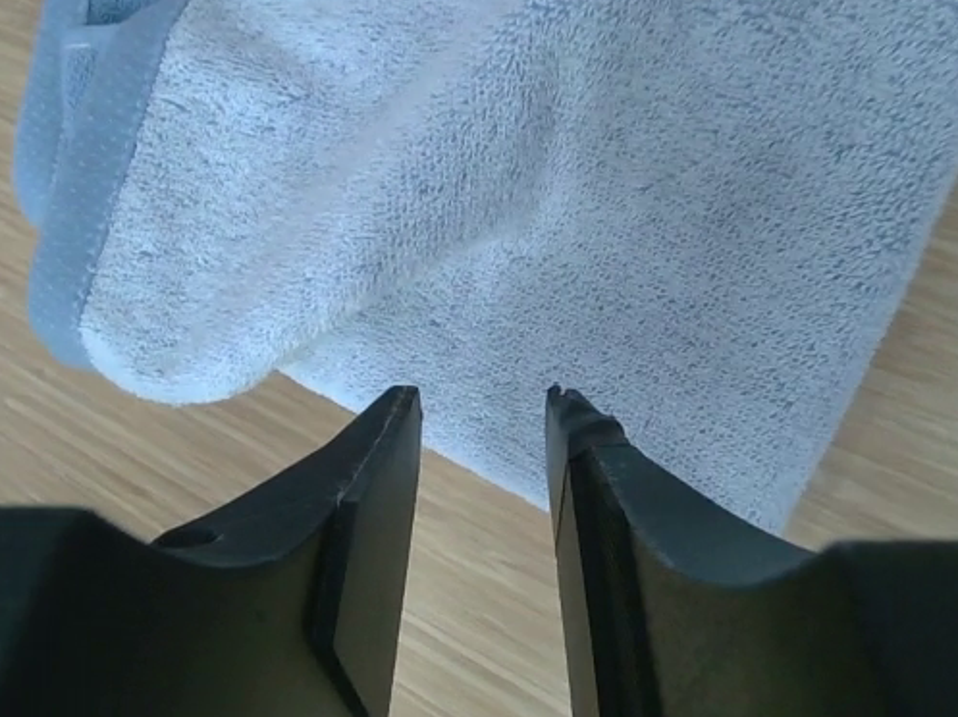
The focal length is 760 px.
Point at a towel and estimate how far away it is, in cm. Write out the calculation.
Pixel: (635, 164)
Edges: (102, 50), (924, 241)
Size in pixels = √((924 − 102)² + (241 − 50)²) = 844 px
Physical size ≈ 20.1 cm
Depth = focal length × physical size / size in pixels = 760 × 20.1 / 844 = 18.1 cm
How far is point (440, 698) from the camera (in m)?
0.255
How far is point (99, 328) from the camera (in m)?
0.191
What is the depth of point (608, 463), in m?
0.104
